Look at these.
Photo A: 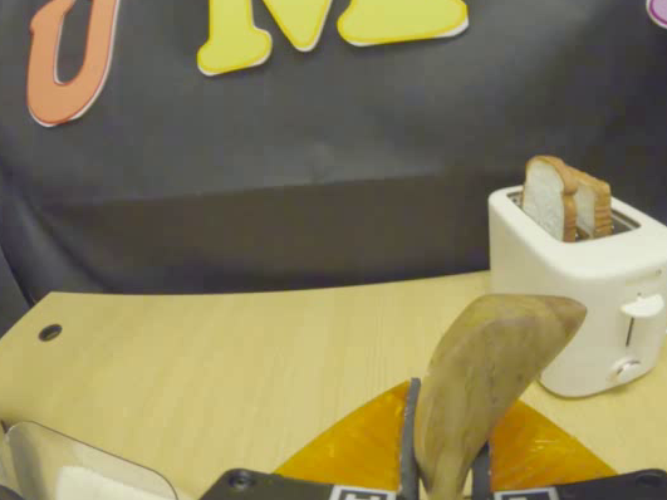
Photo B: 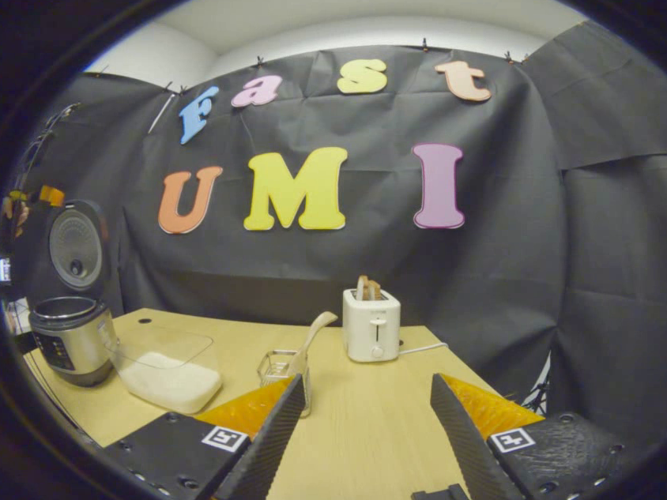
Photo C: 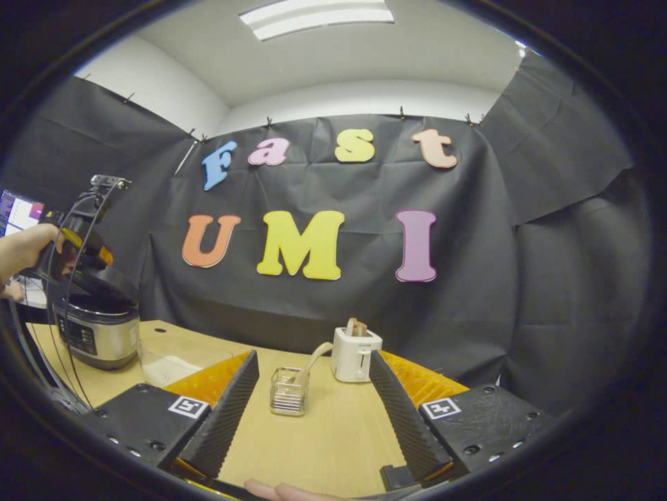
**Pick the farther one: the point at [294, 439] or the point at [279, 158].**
The point at [279, 158].

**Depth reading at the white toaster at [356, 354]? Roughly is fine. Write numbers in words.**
Five hundred thirty-nine millimetres.

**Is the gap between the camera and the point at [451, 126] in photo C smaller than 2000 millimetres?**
Yes.

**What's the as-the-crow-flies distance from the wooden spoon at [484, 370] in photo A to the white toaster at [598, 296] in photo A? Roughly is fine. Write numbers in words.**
Two hundred seventeen millimetres.

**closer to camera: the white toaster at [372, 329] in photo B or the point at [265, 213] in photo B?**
The white toaster at [372, 329] in photo B.

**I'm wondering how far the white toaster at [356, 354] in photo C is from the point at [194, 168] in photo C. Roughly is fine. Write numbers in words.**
One thousand four hundred seventy-five millimetres.

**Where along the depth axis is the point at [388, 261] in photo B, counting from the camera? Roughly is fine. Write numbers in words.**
Seven hundred fifty-six millimetres.

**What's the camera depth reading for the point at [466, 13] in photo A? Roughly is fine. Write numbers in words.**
Three hundred sixty-six millimetres.

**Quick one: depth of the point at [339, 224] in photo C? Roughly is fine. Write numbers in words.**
Nine hundred one millimetres.

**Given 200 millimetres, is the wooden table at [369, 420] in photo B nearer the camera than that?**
No.

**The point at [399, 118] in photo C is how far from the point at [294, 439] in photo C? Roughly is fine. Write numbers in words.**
One thousand four hundred eighty-seven millimetres.

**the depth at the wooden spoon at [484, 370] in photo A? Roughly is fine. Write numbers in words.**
Eighty-one millimetres.

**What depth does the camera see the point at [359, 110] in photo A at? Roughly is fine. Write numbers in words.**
Four hundred fifty-five millimetres.

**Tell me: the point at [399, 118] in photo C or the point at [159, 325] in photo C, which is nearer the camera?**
The point at [159, 325] in photo C.

